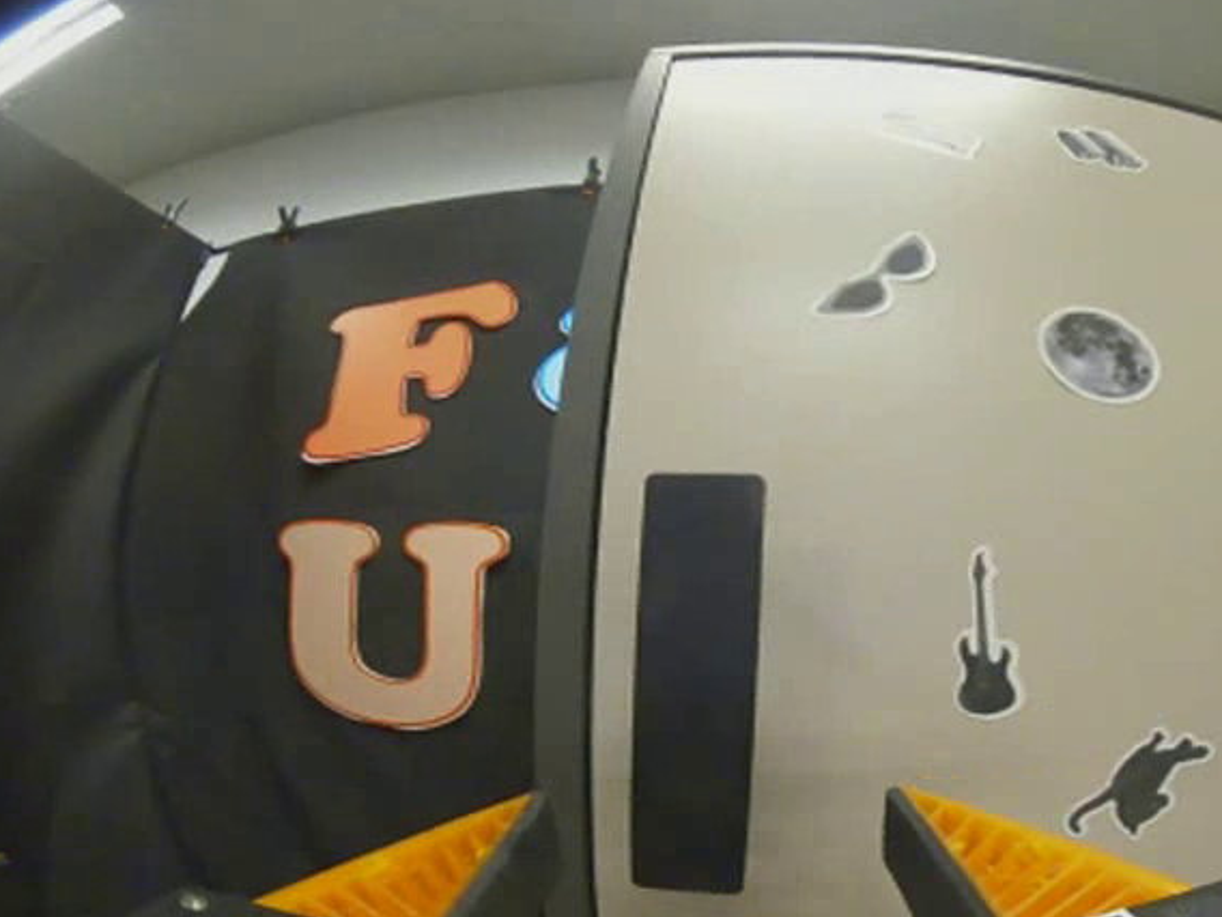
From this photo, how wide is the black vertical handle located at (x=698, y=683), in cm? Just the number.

4

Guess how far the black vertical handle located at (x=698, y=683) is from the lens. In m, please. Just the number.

0.20

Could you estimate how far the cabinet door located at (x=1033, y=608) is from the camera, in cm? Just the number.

20

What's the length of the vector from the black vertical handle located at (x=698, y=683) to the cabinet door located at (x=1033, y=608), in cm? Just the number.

11

